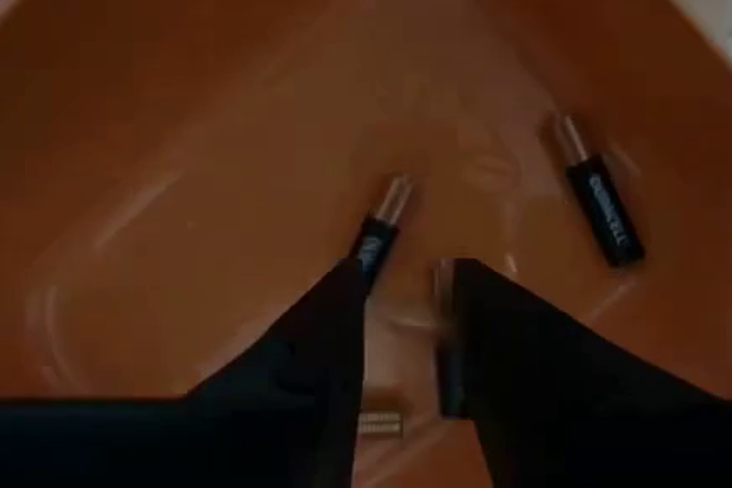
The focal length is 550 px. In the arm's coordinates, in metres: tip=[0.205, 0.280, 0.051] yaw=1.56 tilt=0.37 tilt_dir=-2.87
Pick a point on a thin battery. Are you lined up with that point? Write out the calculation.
Thin battery: pixel (376, 235)
Spot straight below the gripper: (406, 257)
Offset right in the picture ≈ -0.008 m
Offset up in the picture ≈ 0.006 m
Picture right, in the arm's axes = (cos(yaw), sin(yaw)) = (cos(1.56), sin(1.56)) = (0.011, 1.000)
Picture up, in the arm's axes = (-sin(yaw), cos(yaw)) = (-1.000, 0.011)
Move = offset right × picture right + offset up × picture up = -0.008 × (0.011, 1.000) + 0.006 × (-1.000, 0.011) = (-0.006, -0.008) m
Goal = tip + move = (0.205, 0.280) + (-0.006, -0.008) = (0.199, 0.272) m
Length of the move = √((-0.006)² + (-0.008)²) = 0.010 m
Lined up (within 0.02 m)? 0.010 < 0.02, so yes
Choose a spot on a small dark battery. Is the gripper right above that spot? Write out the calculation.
Small dark battery: pixel (602, 206)
Spot straight below the gripper: (406, 257)
Offset right in the picture ≈ 0.053 m
Offset up in the picture ≈ 0.015 m
Picture right, in the arm's axes = (cos(yaw), sin(yaw)) = (cos(1.56), sin(1.56)) = (0.011, 1.000)
Picture up, in the arm's axes = (-sin(yaw), cos(yaw)) = (-1.000, 0.011)
Move = offset right × picture right + offset up × picture up = 0.053 × (0.011, 1.000) + 0.015 × (-1.000, 0.011) = (-0.014, 0.053) m
Goal = tip + move = (0.205, 0.280) + (-0.014, 0.053) = (0.191, 0.333) m
Length of the move = √((-0.014)² + 0.053²) = 0.055 m
Lined up (within 0.02 m)? 0.055 ≥ 0.02, so no
